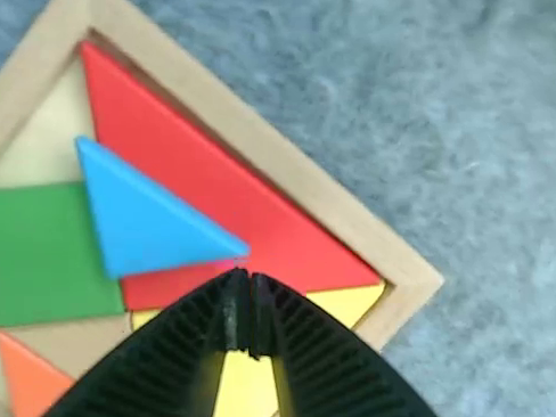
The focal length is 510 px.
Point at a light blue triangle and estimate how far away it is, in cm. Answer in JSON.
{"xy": [146, 214], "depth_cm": 12.5}
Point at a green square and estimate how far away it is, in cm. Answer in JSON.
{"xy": [37, 256], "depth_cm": 13.0}
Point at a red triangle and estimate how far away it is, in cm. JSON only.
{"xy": [191, 181], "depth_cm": 12.9}
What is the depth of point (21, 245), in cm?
12.9
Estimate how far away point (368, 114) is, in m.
0.137
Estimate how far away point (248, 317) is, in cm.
11.5
